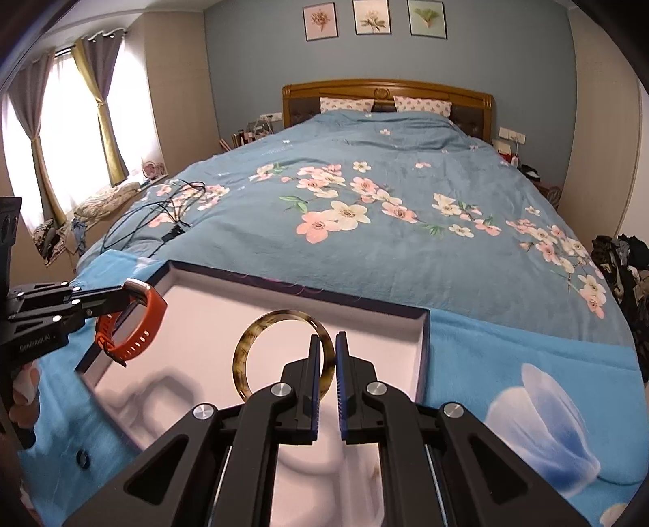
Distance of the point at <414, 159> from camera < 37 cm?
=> Nope
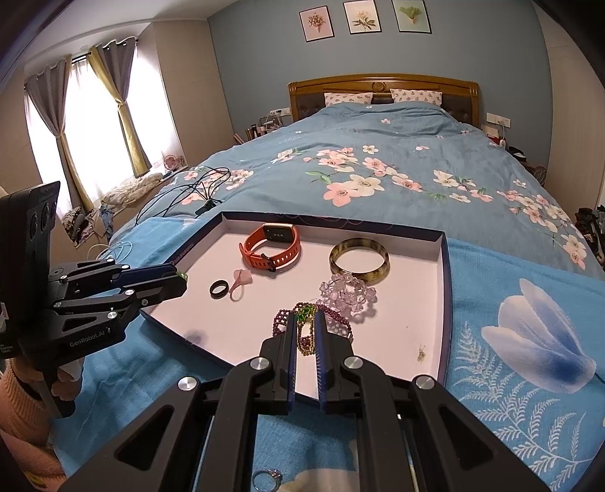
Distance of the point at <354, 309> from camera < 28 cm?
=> Yep
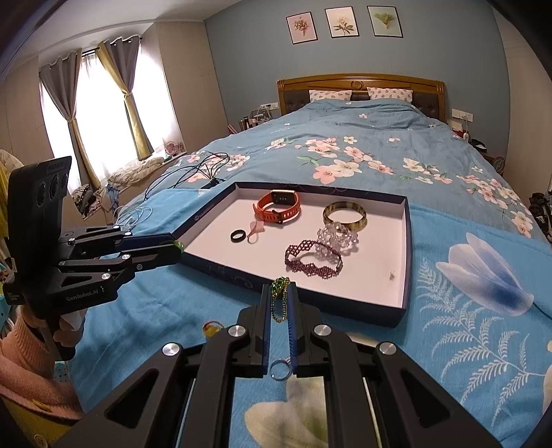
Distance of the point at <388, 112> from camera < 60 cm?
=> Nope
